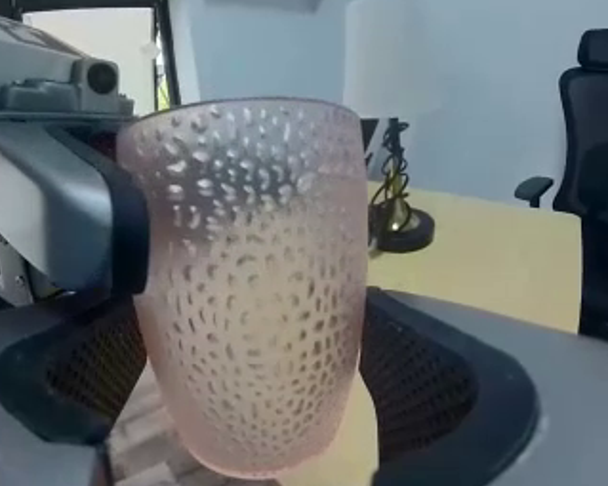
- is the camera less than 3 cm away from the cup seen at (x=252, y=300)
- no
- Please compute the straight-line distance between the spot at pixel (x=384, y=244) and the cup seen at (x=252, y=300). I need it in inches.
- My estimate is 16.3 in.
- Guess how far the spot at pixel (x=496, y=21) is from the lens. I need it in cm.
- It's roughly 98.9 cm from the lens.
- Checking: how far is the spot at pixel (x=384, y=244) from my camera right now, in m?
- 0.461 m or so.
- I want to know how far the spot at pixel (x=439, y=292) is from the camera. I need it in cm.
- It's roughly 37.7 cm from the lens.
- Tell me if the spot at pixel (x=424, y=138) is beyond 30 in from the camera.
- yes
